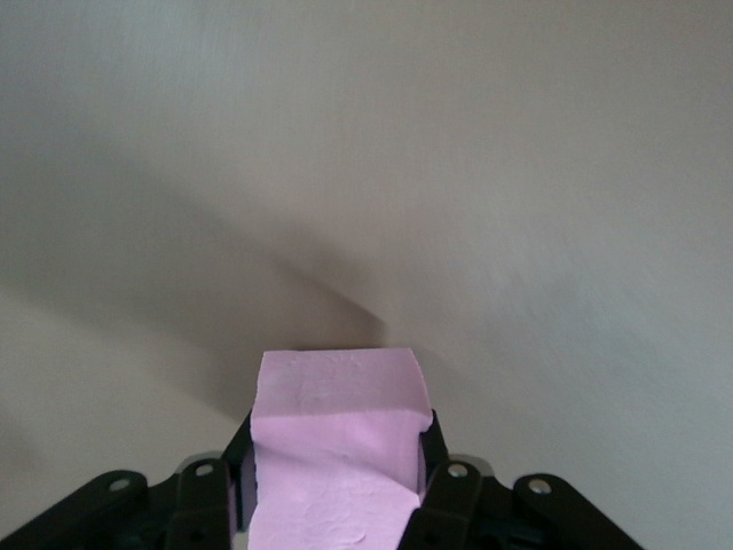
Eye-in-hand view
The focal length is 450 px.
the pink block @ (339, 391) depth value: 147 millimeters
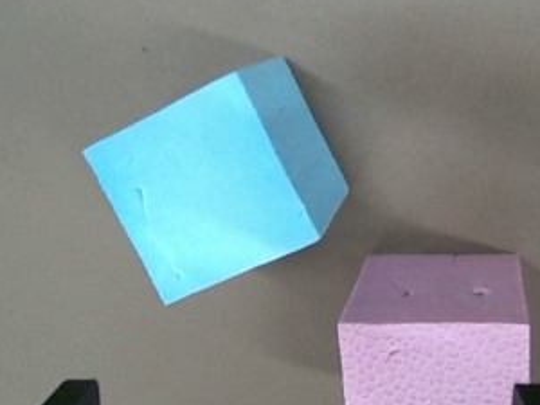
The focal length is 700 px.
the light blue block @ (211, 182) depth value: 225 millimeters
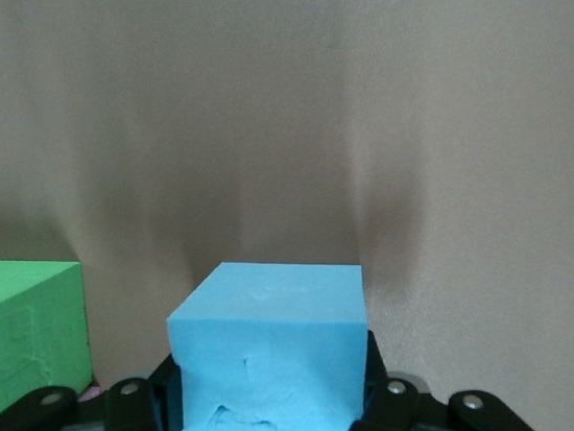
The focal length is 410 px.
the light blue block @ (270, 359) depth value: 123 millimeters
